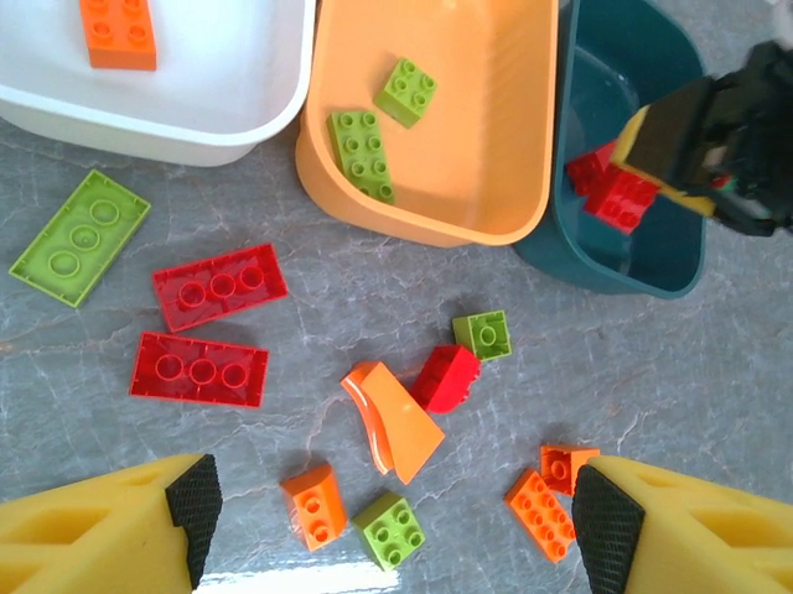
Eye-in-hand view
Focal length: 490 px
(1) Would someone who claims the orange brick at (x=119, y=27) lies left of the image centre be mistaken?
Solution: no
(2) After a quarter turn to the right, which edge would the white tub at (x=212, y=113) be closer to, the bottom or top?
Solution: top
